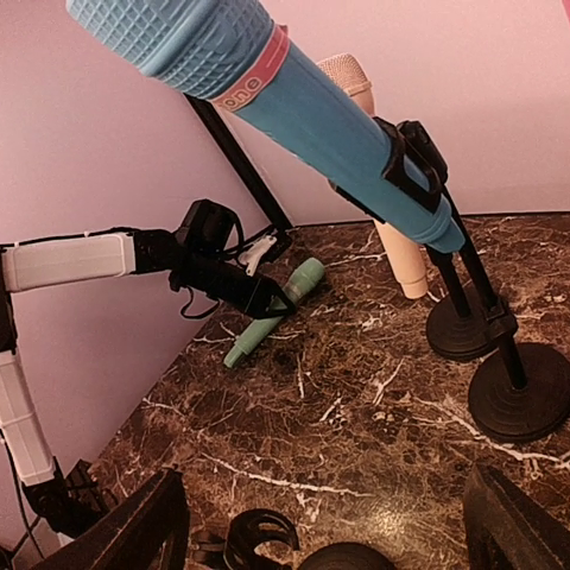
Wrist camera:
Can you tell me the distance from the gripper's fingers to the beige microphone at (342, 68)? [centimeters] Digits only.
29.1
